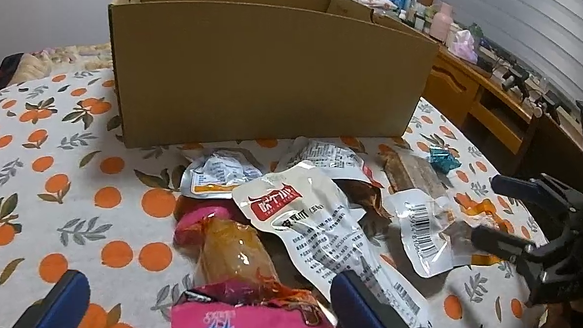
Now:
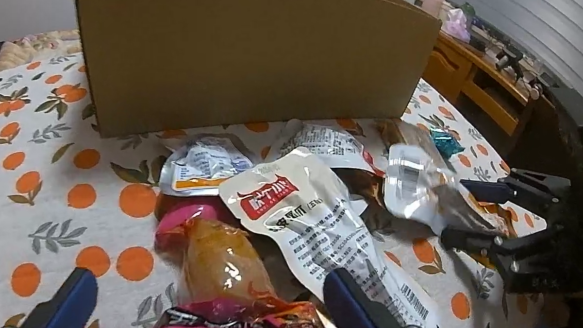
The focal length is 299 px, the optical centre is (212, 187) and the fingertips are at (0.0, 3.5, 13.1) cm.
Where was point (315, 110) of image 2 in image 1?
[320, 129]
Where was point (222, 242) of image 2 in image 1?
[234, 234]
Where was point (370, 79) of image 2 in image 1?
[371, 101]
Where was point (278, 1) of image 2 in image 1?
[287, 31]
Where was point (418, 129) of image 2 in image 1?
[417, 147]
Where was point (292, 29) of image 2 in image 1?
[299, 56]
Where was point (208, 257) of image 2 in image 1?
[222, 247]
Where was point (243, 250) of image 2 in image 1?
[253, 243]
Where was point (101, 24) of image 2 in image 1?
[132, 46]
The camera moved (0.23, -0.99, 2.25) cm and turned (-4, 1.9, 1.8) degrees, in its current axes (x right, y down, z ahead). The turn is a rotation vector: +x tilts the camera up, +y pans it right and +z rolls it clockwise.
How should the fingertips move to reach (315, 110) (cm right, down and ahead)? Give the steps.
Same point in image 1: (320, 129)
Lens distortion: small
With the camera's turn undone = (320, 129) rotated by (4, -1.9, -1.8) degrees = (308, 105)
Shift in x = 308 - 315 = -7 px, too small to triangulate
Depth ~ 24.1 cm
Right of the camera ~ 8.9 cm
Down from the camera ~ -6.7 cm
From the fingertips = (right, down, depth) - fingertips = (8.9, -6.7, 24.1) - (0.0, 3.5, 13.1) = (8.9, -10.2, 11.0) cm
Between the fingers? no
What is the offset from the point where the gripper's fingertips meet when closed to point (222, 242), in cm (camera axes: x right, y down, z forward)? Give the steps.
Same point in image 1: (234, 234)
Lens distortion: small
With the camera's turn undone = (234, 234) rotated by (4, -1.9, -1.8) degrees = (225, 212)
Shift in y = 212 - 242 = -30 px
Pixels from centre = 212 - 187 = 25 px
Depth = (focal length * move down - pixels from centre * move ahead) / shift = (299 * (-0.99) - 25 * 2.25) / (-30) = (-296.01 - 56.25) / (-30) = -352.26 / (-30) = 11.7 cm
Right of the camera = (x - centre x) * depth / focal length = (222 - 212) * 11.7 / 299 = 0.4 cm
Down from the camera = (y - centre y) * depth / focal length = (242 - 187) * 11.7 / 299 = 2.2 cm
From the fingertips = (right, down, depth) - fingertips = (0.4, 2.2, 11.7) - (0.0, 3.5, 13.1) = (0.4, -1.3, -1.4) cm
Between the fingers? maybe
